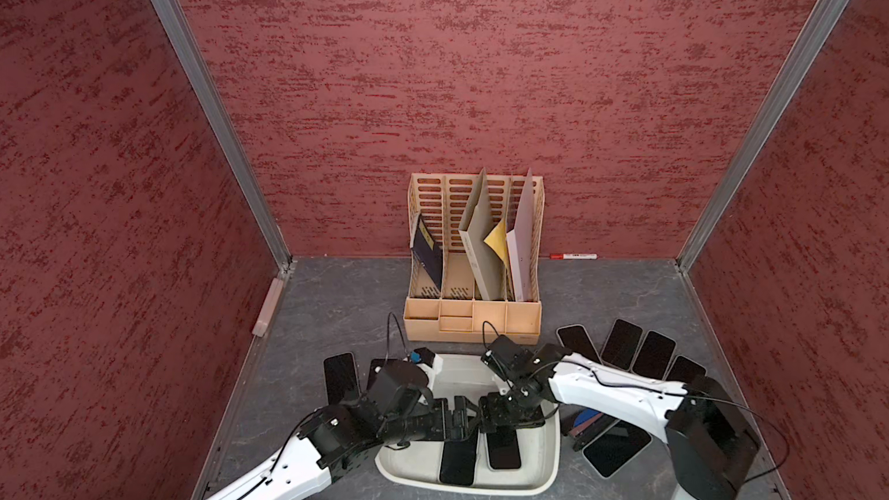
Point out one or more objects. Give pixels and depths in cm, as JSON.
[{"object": "black phone", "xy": [341, 369], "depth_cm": 99.7}, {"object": "dark blue booklet", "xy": [427, 248], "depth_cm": 113.8}, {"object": "beige plastic file organizer", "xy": [476, 243], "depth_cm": 91.6}, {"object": "grey cardboard folder", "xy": [491, 268], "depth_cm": 102.9}, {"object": "pink grey folder", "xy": [520, 270], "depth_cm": 95.9}]
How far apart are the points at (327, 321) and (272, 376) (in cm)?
18.6
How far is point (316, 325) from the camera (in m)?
1.080
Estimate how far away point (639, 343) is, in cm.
104.3
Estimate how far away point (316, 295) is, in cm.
114.9
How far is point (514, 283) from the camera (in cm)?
97.8
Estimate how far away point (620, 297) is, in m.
1.156
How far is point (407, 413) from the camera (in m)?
0.583
